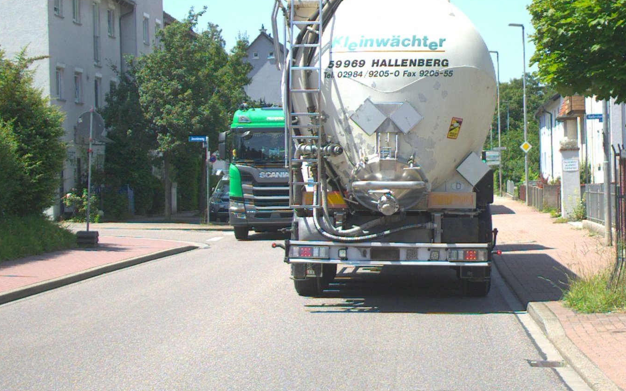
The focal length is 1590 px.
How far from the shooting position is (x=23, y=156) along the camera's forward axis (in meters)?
31.3

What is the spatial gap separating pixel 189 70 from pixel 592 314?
36.6 m

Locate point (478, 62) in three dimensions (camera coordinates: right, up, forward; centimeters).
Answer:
(183, 147, 1765)

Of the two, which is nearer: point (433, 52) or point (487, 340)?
point (487, 340)

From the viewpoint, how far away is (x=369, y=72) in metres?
17.5

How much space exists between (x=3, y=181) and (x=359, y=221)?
13.2 metres

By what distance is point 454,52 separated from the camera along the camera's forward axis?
1758 cm

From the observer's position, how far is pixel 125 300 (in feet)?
68.5

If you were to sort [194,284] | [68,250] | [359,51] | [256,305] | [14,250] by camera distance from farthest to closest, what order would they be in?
[68,250]
[14,250]
[194,284]
[256,305]
[359,51]

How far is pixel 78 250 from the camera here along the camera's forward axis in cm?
3158

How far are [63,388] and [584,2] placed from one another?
7497 mm

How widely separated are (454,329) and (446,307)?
8.74 feet

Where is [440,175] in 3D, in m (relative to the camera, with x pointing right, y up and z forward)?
(1.43, 0.22, 17.77)

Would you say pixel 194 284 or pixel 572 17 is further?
pixel 194 284

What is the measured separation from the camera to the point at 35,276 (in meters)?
24.6

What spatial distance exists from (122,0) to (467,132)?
43.3 m

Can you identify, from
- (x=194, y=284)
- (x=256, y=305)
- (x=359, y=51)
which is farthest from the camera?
(x=194, y=284)

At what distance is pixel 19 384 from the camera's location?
1231 centimetres

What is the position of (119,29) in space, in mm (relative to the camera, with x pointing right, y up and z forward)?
(-7119, 6088, 58889)

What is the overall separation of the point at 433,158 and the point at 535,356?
410 centimetres

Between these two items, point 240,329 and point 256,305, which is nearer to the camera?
point 240,329

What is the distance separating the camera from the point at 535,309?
735 inches

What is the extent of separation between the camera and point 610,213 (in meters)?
38.6
